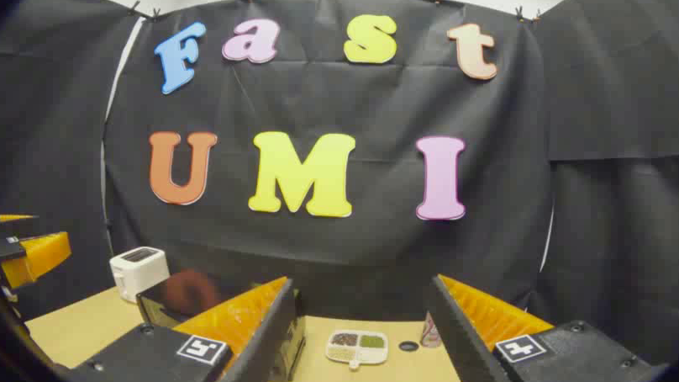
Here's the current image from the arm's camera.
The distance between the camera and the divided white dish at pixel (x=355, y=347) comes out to 0.575 m.
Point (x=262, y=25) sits 0.822 m from the camera.
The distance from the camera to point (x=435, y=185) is 0.788 m.
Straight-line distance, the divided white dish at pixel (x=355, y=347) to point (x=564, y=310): 0.678 m.
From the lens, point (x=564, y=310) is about 0.552 m away.
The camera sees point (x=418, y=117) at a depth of 0.794 m.
